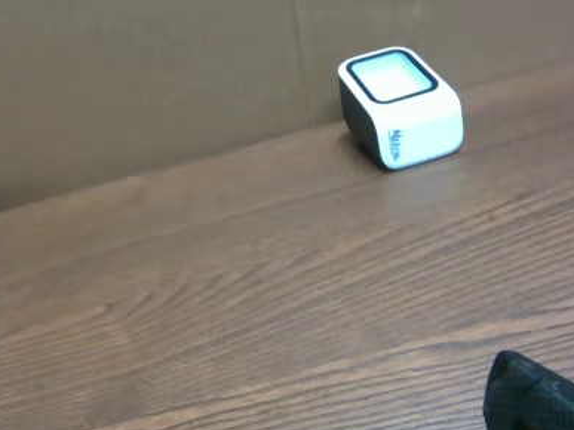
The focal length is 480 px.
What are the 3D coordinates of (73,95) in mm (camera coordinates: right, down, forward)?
(-261, -146, 556)

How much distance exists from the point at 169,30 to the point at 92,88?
0.117 meters

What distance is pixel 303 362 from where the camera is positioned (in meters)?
0.313

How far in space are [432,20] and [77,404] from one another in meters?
0.573

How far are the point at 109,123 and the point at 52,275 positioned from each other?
0.734ft

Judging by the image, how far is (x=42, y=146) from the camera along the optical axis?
1.889 feet

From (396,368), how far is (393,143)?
0.827ft

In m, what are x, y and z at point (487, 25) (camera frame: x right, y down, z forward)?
(0.248, -0.238, 0.634)

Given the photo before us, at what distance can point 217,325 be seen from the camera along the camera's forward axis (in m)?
0.352

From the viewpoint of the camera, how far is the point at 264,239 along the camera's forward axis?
43.7cm

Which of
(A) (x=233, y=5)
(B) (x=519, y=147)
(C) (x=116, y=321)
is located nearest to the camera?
(C) (x=116, y=321)

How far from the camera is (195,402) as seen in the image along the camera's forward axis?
29.7 centimetres

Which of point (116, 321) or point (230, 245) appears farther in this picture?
point (230, 245)

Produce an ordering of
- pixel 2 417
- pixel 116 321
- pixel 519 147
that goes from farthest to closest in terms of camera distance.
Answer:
pixel 519 147
pixel 116 321
pixel 2 417

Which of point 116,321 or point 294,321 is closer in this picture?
point 294,321

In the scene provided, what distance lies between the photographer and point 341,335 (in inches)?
12.92

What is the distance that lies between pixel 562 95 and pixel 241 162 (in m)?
0.376

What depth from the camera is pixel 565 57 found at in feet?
2.231

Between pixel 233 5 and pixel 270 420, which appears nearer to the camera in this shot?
pixel 270 420

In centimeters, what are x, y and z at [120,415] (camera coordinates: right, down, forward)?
(-10.5, 12.7, 29.5)

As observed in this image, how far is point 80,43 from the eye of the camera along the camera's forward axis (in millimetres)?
532

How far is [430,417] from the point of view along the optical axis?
0.271 m

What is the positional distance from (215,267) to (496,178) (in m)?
0.266
